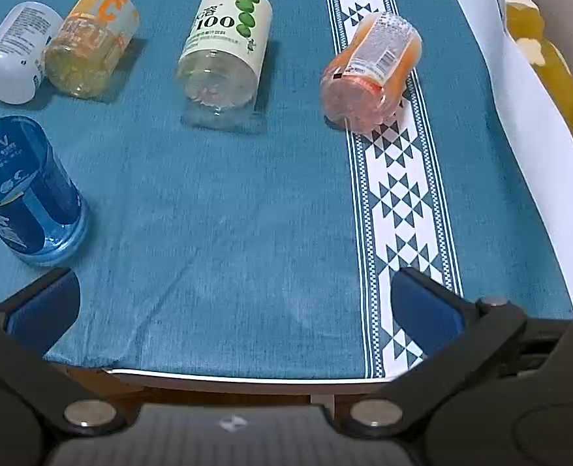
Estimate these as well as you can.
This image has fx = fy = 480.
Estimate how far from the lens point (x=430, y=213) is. Roughly 34.1 cm from the viewpoint.
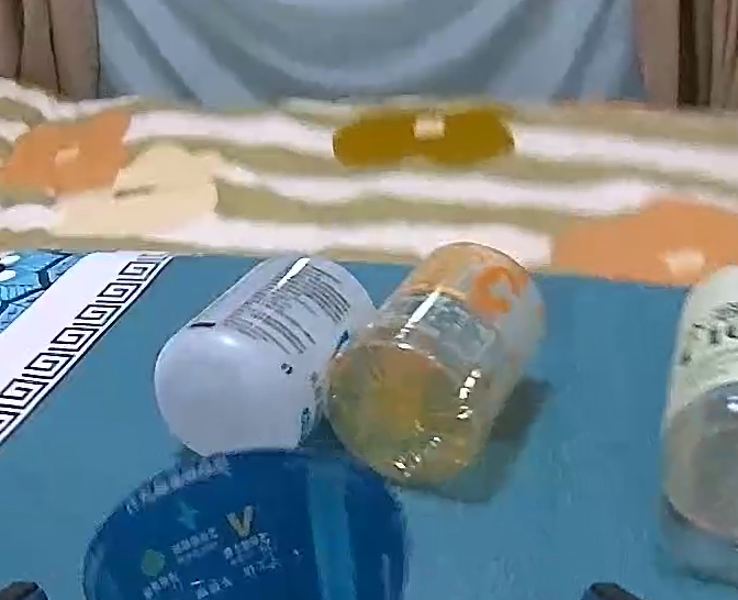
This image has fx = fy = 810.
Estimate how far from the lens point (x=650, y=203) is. Roughly 94.4 cm from the viewpoint.
